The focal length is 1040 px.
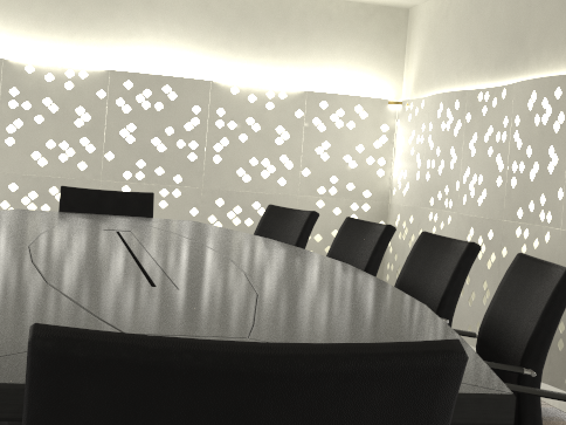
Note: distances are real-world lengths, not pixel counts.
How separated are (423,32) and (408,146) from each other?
0.73 metres

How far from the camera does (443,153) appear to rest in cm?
568

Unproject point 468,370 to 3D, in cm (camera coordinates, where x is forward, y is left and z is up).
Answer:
(141, -25, -22)

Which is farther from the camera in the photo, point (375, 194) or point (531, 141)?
point (375, 194)

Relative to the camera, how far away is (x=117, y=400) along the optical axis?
946 mm

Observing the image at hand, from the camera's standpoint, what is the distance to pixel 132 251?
9.42 feet

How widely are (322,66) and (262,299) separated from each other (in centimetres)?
470

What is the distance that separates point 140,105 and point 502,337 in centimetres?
419

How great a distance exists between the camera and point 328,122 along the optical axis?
6461 millimetres

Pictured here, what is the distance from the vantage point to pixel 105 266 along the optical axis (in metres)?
2.41

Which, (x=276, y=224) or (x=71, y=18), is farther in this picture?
(x=71, y=18)

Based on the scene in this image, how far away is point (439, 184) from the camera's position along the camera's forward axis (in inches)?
226

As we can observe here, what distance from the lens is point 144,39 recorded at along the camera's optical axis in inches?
250

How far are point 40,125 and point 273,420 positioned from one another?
5.39 m

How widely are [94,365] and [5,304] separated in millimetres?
833

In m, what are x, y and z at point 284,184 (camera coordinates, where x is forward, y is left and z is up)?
(6.43, -0.01, 0.17)

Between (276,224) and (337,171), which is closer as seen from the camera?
(276,224)

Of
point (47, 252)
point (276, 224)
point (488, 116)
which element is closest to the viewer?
point (47, 252)

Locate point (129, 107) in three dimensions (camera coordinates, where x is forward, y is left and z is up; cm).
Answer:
(636, 92, 64)

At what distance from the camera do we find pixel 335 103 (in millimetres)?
6456

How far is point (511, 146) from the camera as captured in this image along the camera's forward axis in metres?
4.79

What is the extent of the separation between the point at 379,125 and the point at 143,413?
567 centimetres

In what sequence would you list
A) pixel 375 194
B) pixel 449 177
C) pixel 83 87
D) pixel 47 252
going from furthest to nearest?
pixel 375 194 > pixel 83 87 > pixel 449 177 > pixel 47 252
